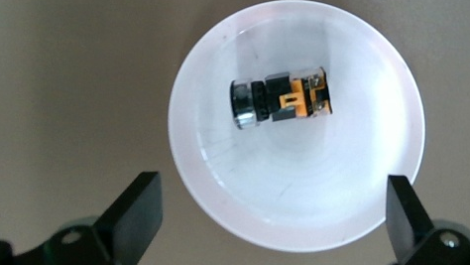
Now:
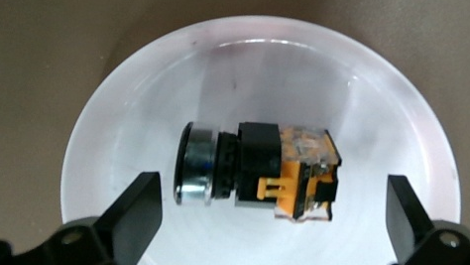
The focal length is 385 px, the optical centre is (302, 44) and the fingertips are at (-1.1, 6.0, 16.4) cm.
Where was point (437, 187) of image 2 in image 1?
[400, 80]
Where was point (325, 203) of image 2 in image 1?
[326, 103]
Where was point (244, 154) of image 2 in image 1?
[267, 86]
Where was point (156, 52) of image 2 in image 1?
[202, 48]
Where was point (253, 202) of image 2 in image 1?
[282, 116]
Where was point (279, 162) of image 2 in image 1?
[288, 83]
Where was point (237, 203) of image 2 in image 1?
[272, 118]
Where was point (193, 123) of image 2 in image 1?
[235, 81]
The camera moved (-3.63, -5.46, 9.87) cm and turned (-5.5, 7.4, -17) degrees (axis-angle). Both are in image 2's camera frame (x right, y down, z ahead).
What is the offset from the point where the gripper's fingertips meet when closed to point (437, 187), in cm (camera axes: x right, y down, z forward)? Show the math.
In image 1: (400, 80)
Lens distortion: small
With the camera's turn undone = (400, 80) rotated by (5.5, -7.4, 17) degrees = (340, 62)
Parallax in y = 62 - 187 = -125 px
Pixels from centre = 62 - 44 = 18 px
Depth = (focal length * move down - pixels from centre * move ahead) / parallax = (385 * (-5.46) - 18 * 9.87) / (-125) = (-2102.1 - 177.66) / (-125) = -2279.76 / (-125) = 18.2 cm
Right of the camera = (x - centre x) * depth / focal length = (437 - 302) * 18.2 / 385 = 6.4 cm
Down from the camera = (y - centre y) * depth / focal length = (187 - 44) * 18.2 / 385 = 6.8 cm
From the fingertips = (right, down, depth) - fingertips = (6.4, 6.8, 18.2) - (-1.1, 6.0, 16.4) = (7.5, 0.8, 1.8) cm
Between the fingers? no
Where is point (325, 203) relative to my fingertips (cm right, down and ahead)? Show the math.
In image 1: (326, 103)
Lens distortion: small
With the camera's turn undone = (326, 103) rotated by (5.5, -7.4, 17) degrees = (264, 63)
Parallax in y = 63 - 203 = -140 px
Pixels from centre = 63 - 44 = 19 px
Depth = (focal length * move down - pixels from centre * move ahead) / parallax = (385 * (-5.46) - 19 * 9.87) / (-140) = (-2102.1 - 187.53) / (-140) = -2289.63 / (-140) = 16.4 cm
Right of the camera = (x - centre x) * depth / focal length = (325 - 302) * 16.4 / 385 = 1.0 cm
Down from the camera = (y - centre y) * depth / focal length = (203 - 44) * 16.4 / 385 = 6.8 cm
From the fingertips = (right, down, depth) - fingertips = (1.0, 6.8, 16.4) - (-1.1, 6.0, 16.4) = (2.1, 0.8, 0.0) cm
Between the fingers? maybe
